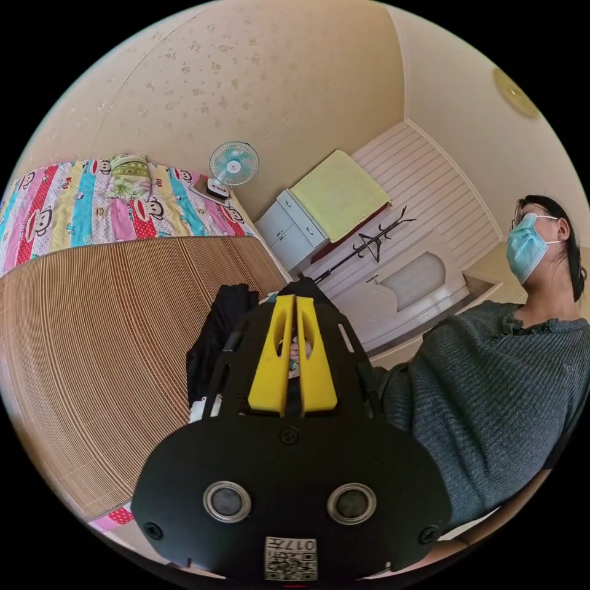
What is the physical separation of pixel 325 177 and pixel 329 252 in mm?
987

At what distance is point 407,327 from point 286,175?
104.10 inches

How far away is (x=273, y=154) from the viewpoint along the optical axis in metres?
1.382

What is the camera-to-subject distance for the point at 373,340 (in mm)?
2481

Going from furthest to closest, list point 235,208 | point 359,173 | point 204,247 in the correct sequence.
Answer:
point 359,173, point 235,208, point 204,247

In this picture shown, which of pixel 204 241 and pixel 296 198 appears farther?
pixel 296 198

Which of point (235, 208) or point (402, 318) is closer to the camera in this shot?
point (235, 208)

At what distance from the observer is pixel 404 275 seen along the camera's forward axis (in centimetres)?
208.7

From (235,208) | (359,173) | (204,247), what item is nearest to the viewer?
(204,247)

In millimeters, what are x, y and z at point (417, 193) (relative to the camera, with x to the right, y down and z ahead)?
(1627, -1440, 1736)

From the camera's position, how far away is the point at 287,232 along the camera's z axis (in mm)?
2091

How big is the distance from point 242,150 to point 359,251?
5.732ft

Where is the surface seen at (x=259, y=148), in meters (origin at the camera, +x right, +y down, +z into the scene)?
(-0.353, -1.404, 1.218)

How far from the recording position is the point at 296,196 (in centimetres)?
202.7

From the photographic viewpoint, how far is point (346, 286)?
2368mm

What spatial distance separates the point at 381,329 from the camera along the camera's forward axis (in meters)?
2.404

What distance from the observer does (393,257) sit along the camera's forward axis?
2.079 meters

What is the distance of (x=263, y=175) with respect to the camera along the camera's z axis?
5.241 ft

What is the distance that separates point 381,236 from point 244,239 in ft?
5.868

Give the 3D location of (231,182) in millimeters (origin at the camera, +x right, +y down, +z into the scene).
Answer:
(-505, -899, 1097)

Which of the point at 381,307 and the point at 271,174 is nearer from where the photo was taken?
the point at 271,174

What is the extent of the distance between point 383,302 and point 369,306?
0.203 meters

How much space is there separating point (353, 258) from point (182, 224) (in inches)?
79.37
